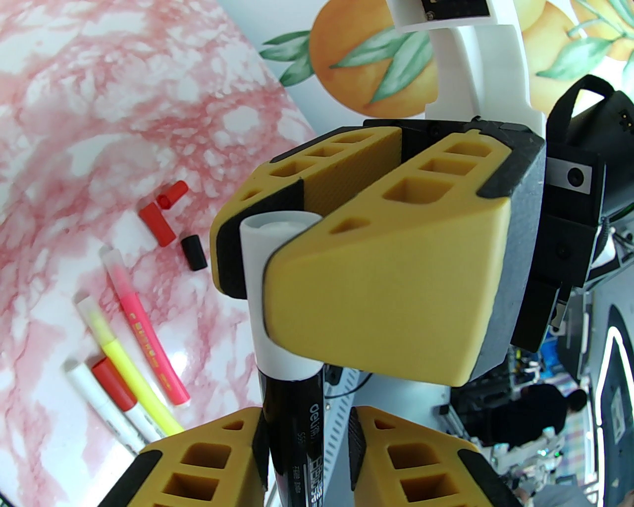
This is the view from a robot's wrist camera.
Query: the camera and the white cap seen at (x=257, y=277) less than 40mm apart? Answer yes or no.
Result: no
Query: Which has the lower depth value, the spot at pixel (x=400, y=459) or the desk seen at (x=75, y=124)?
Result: the spot at pixel (x=400, y=459)
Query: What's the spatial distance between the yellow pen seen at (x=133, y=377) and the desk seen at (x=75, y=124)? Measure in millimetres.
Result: 215mm
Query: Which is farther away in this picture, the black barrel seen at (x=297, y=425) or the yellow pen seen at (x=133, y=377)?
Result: the yellow pen
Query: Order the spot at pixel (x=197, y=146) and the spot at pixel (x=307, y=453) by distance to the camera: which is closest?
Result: the spot at pixel (x=307, y=453)
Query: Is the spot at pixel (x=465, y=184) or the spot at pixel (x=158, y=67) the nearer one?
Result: the spot at pixel (x=465, y=184)
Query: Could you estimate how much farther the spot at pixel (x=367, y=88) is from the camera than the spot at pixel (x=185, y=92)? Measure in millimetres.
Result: 205mm
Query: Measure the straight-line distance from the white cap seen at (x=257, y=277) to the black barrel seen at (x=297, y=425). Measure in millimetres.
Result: 40mm
